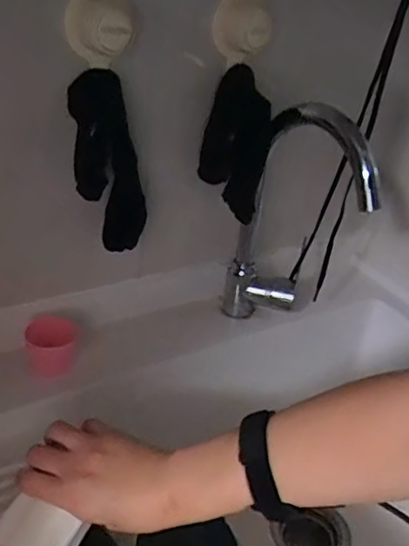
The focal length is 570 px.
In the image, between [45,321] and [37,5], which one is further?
[37,5]

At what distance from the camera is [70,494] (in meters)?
0.45

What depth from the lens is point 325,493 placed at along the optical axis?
38.6 centimetres

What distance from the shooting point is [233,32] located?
620 mm

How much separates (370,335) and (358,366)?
0.153 ft

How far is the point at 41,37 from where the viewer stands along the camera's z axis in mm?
929

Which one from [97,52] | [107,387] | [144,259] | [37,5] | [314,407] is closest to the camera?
[314,407]

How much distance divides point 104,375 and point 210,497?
252mm

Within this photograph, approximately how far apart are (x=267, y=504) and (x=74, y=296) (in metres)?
0.37

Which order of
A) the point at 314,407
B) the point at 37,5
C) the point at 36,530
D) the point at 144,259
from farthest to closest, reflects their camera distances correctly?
1. the point at 37,5
2. the point at 144,259
3. the point at 36,530
4. the point at 314,407

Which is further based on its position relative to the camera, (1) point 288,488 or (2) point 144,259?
(2) point 144,259

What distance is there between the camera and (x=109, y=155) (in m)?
0.57

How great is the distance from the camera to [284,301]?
0.78 m

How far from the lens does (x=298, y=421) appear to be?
1.306 feet

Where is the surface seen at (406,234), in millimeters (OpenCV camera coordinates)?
(317, -58, 906)

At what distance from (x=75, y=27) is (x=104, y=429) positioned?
0.36 metres

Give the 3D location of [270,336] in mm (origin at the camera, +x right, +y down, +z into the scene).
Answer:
(91, 89, 791)

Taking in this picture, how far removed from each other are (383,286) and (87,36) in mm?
586

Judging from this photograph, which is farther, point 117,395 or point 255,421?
point 117,395

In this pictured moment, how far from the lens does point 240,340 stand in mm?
783

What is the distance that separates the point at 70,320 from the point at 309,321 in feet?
1.10

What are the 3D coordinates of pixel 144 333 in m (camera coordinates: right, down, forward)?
(-0.078, 0.078, 0.723)

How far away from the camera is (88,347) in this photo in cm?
65.0
